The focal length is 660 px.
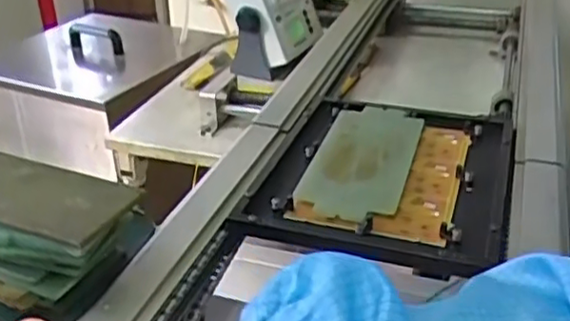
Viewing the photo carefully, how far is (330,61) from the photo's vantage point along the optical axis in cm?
68.6

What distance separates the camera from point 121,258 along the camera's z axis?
557mm

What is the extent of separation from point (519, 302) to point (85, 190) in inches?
12.63

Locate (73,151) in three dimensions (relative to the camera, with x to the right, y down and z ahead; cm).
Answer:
(-41.0, -1.7, 129.0)

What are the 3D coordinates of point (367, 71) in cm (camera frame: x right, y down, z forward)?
(14.7, -15.8, 117.8)

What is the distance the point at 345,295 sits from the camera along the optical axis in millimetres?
288

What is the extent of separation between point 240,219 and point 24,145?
89.9 cm

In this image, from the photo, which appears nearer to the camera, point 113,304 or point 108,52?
point 113,304

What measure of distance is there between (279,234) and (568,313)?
0.968 feet

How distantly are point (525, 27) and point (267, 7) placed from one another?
15.40 inches

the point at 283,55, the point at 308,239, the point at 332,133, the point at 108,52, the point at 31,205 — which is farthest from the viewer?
the point at 108,52

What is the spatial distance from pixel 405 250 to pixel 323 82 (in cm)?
25.3

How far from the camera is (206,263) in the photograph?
569 mm

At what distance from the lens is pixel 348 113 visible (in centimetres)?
75.3

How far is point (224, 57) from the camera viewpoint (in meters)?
1.22

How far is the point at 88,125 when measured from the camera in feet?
4.04

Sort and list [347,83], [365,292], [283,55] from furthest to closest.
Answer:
[347,83] → [283,55] → [365,292]

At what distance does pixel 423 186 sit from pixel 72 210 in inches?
13.19

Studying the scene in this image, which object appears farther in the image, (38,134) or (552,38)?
(38,134)

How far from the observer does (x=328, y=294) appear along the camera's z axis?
0.29m

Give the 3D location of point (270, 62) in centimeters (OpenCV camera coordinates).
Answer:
(-2.4, -16.5, 111.6)

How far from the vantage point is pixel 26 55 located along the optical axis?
272.1 cm

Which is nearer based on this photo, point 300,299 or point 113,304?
point 300,299
